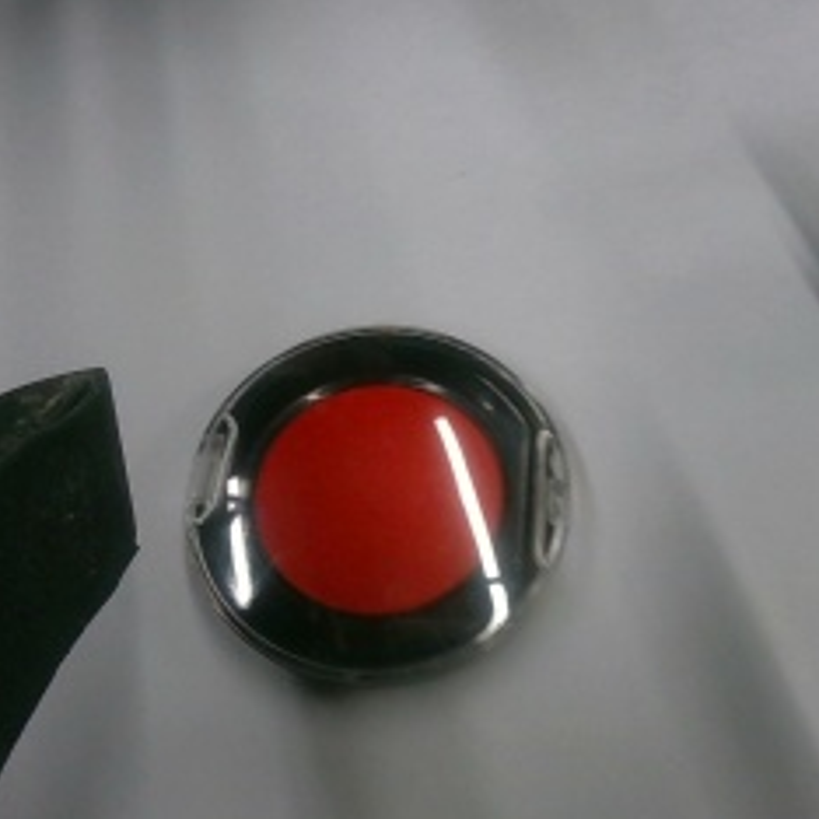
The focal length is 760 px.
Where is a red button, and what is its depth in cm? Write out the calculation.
Pixel: (379, 505)
Edges: (257, 498), (502, 498)
Size in the image = 502 − 257 = 245 px
True size ≈ 4.0 cm
Distance from the camera = focal length × true size / size in the image = 760 × 4.0 / 245 = 12.4 cm
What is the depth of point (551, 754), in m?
0.111
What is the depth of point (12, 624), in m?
0.065
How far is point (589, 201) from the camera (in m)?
0.165
